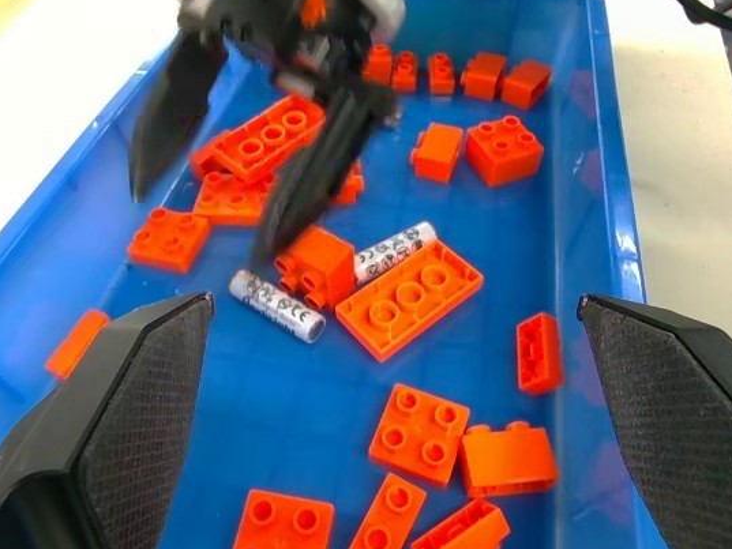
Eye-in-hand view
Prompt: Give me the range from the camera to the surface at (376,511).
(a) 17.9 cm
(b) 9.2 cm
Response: a

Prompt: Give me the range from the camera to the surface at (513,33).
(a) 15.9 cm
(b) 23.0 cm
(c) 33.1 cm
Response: c

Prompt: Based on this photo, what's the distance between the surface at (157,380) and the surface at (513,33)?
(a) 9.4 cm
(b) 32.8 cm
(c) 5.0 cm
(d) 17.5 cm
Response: b

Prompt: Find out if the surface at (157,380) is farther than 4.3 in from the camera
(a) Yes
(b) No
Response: b

